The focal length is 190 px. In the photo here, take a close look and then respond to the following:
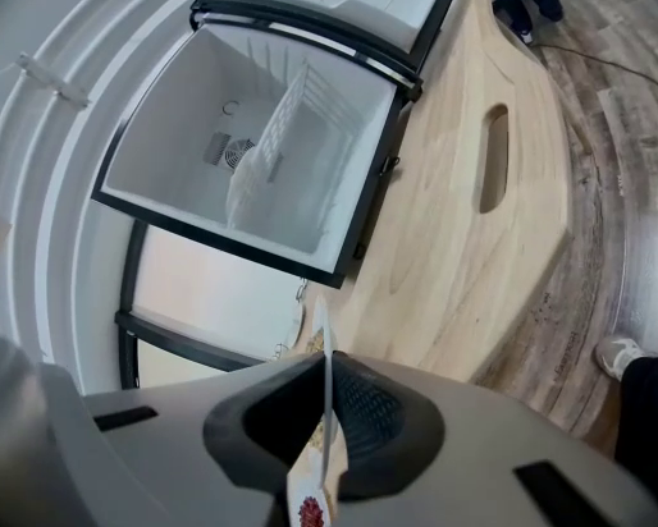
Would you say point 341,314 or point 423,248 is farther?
point 341,314

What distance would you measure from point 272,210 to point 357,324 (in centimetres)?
34.6

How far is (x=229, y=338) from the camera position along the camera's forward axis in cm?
107.5

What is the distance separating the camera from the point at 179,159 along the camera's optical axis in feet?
1.197

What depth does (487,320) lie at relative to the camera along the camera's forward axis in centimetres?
10.1

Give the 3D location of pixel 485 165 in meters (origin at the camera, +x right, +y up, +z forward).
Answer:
(0.142, 0.088, 0.135)

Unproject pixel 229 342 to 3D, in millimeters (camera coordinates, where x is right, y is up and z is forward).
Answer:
(-610, -487, 1078)

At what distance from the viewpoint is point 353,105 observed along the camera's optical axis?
0.362m

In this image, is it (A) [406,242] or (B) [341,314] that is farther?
(B) [341,314]

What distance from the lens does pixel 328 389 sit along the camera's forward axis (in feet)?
0.315

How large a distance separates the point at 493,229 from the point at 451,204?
0.059 m

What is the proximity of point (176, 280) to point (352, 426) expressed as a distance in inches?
50.65

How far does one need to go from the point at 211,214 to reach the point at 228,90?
1.149 feet

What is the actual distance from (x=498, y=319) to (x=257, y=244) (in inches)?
10.95

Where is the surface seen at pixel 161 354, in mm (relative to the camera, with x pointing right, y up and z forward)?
(-1083, -600, 966)

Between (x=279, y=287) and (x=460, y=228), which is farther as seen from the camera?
(x=279, y=287)

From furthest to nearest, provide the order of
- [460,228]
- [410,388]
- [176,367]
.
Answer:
[176,367]
[460,228]
[410,388]

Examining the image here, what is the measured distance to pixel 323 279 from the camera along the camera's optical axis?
29.4 centimetres

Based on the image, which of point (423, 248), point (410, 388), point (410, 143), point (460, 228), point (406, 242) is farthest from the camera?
point (410, 143)

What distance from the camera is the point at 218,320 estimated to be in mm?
1051

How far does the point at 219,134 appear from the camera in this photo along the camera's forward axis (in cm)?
40.8

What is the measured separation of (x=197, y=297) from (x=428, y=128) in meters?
1.273

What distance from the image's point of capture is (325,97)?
362 mm
